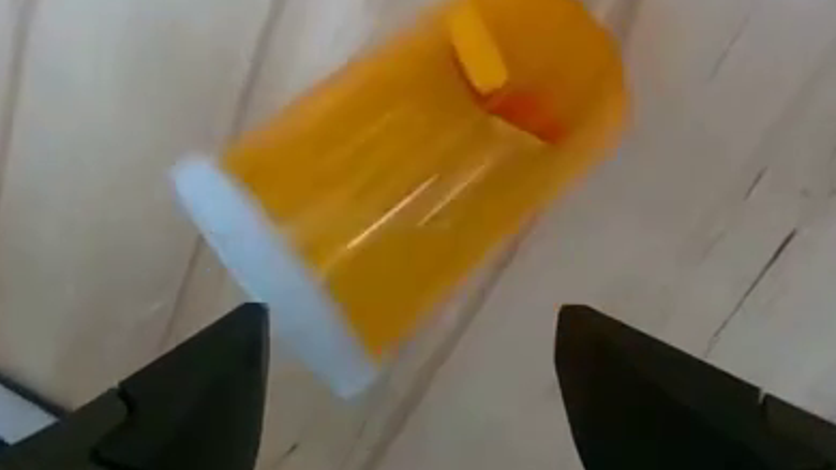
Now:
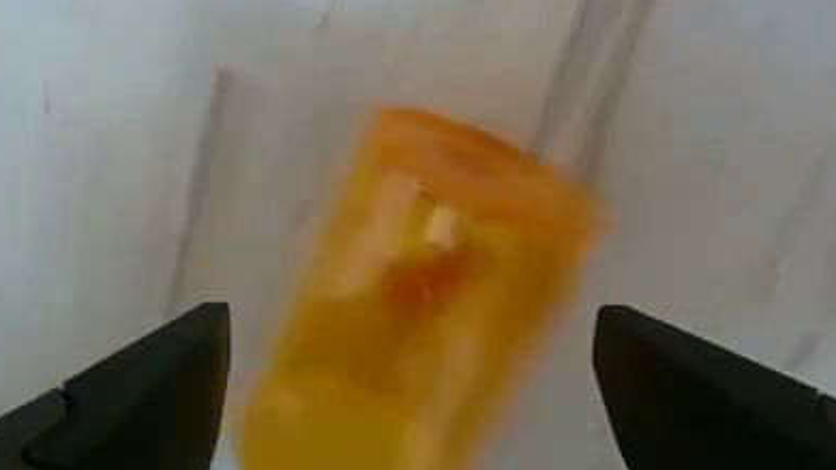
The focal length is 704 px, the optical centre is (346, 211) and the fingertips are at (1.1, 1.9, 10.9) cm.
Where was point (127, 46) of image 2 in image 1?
out of view
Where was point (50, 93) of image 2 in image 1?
out of view
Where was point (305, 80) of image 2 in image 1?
out of view
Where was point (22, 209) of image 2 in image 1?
[110, 53]
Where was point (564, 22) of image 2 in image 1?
out of view
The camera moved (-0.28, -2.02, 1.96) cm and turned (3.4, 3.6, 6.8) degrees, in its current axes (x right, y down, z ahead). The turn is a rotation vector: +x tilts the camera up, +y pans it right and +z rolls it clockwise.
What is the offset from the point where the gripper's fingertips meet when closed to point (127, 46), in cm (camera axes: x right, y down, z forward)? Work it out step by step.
Match in image 1: out of view, so can't triangulate
Depth by eye ≈ 12.9 cm
Right of the camera = (x - centre x) * depth / focal length = (127 - 346) * 12.9 / 704 = -4.0 cm
Down from the camera = (y - centre y) * depth / focal length = (46 - 211) * 12.9 / 704 = -3.0 cm
Offset = (right, down, depth) - fingertips = (-4.0, -3.0, 12.9) - (1.1, 1.9, 10.9) = (-5.1, -4.9, 2.0) cm
Would closing now pinch that exact spot? no
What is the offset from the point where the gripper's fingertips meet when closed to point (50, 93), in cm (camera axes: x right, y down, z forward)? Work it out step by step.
Match in image 1: out of view, so can't triangulate
Depth by eye ≈ 13.6 cm
Right of the camera = (x - centre x) * depth / focal length = (50 - 346) * 13.6 / 704 = -5.7 cm
Down from the camera = (y - centre y) * depth / focal length = (93 - 211) * 13.6 / 704 = -2.3 cm
Offset = (right, down, depth) - fingertips = (-5.7, -2.3, 13.6) - (1.1, 1.9, 10.9) = (-6.8, -4.2, 2.7) cm
Would closing now pinch that exact spot? no
